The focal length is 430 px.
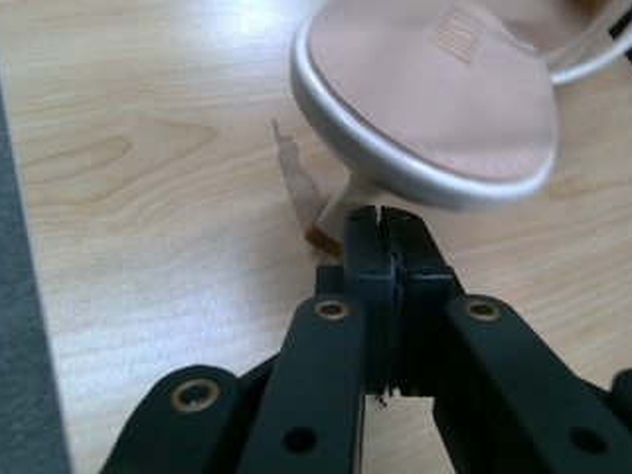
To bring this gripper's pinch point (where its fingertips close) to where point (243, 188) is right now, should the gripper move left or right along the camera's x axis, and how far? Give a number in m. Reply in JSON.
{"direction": "left", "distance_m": 0.037}

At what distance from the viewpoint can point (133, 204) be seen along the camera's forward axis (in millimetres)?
122

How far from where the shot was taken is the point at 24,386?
0.63 metres

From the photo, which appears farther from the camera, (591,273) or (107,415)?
(591,273)

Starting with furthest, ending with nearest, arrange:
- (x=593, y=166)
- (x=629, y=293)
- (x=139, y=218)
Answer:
(x=593, y=166)
(x=629, y=293)
(x=139, y=218)

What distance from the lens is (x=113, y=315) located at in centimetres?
10.9

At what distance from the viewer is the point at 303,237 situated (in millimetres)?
127

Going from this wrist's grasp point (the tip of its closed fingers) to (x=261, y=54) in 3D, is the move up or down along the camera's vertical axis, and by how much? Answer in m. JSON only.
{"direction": "up", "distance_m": 0.067}

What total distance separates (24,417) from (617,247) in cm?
74.2

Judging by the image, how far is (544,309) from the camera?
13.3cm

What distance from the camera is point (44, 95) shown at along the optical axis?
131 millimetres

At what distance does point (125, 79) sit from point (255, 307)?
8.4 centimetres

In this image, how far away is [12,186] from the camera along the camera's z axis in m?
0.75

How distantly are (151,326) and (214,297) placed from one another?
0.67 inches

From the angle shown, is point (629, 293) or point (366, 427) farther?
point (629, 293)

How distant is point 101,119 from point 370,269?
9.9 centimetres

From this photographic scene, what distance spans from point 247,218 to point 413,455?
0.08 meters

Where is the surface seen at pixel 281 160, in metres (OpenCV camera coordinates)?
(-0.011, -0.024, 0.136)

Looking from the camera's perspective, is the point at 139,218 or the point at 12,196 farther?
the point at 12,196

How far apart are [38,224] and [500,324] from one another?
4.50 inches

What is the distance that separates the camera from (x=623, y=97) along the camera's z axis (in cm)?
18.3

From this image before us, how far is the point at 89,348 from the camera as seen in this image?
10.5cm

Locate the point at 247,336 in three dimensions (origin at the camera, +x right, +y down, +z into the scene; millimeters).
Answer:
(-18, 26, 113)

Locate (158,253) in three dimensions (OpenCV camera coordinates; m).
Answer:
(-0.042, 0.005, 0.118)

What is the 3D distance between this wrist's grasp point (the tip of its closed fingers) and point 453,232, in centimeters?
4.0

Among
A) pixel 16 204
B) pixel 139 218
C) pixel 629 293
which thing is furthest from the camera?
pixel 16 204

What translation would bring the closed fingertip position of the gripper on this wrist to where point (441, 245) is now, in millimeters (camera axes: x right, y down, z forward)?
(25, 1, 24)
